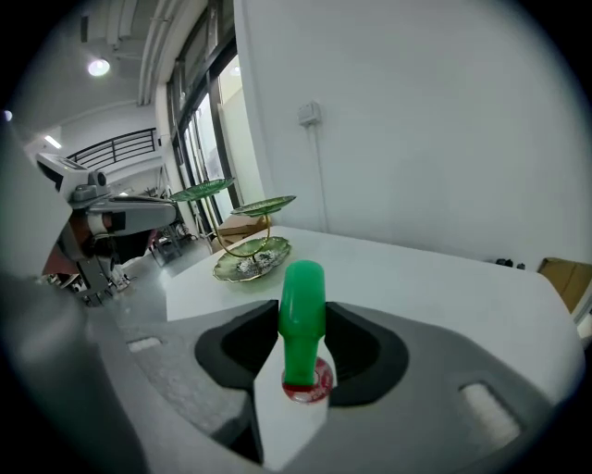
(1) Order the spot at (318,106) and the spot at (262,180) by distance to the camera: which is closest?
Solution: The spot at (318,106)
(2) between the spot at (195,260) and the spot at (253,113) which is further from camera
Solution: The spot at (195,260)
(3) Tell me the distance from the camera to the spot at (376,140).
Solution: 38.5 cm
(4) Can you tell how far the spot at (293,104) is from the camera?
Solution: 48.2 cm
